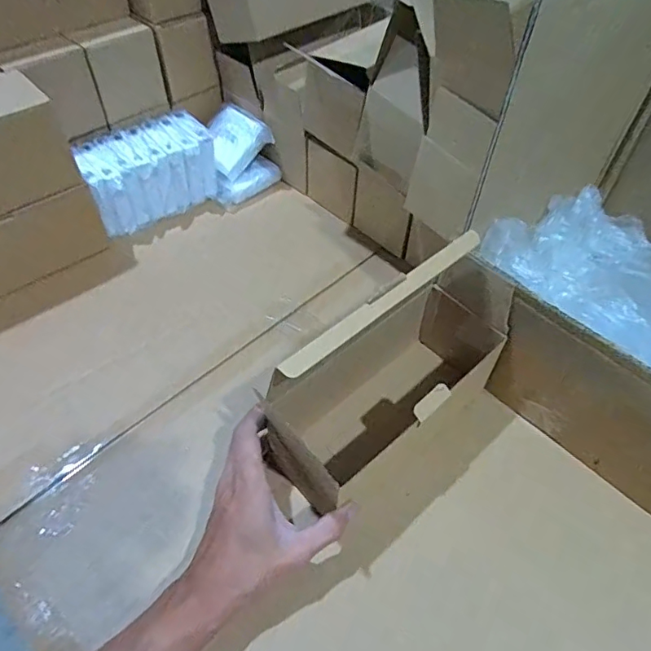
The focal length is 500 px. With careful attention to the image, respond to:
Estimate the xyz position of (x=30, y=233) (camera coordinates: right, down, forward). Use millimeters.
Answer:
(-344, -107, 585)

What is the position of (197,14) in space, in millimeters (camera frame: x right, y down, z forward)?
(-170, -414, 664)

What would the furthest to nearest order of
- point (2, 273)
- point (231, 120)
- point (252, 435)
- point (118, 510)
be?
point (231, 120), point (2, 273), point (118, 510), point (252, 435)

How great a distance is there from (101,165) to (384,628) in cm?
60.1

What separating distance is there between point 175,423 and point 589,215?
0.51m

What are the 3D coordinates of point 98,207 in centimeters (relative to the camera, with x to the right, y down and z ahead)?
(-28.4, -14.8, 62.6)

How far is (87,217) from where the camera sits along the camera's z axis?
625 mm

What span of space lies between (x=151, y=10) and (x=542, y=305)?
1.929 feet

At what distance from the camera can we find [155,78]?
0.68 meters

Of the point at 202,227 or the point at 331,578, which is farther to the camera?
the point at 202,227

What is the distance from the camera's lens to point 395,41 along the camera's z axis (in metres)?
0.51

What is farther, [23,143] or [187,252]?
[187,252]

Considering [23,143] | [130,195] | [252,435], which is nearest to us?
[252,435]

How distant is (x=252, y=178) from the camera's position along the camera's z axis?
73.1 cm

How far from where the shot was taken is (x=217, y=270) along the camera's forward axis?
647 millimetres

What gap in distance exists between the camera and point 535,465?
48.5cm

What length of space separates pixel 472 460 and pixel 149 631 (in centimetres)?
30.9

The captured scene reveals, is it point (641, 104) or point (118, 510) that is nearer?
point (118, 510)

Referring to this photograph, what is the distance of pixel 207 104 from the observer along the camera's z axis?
0.75 metres

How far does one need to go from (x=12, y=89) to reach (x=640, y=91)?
65.8 cm

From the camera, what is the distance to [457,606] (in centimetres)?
40.4

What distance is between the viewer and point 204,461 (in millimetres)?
476

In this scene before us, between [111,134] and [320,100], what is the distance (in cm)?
28.4
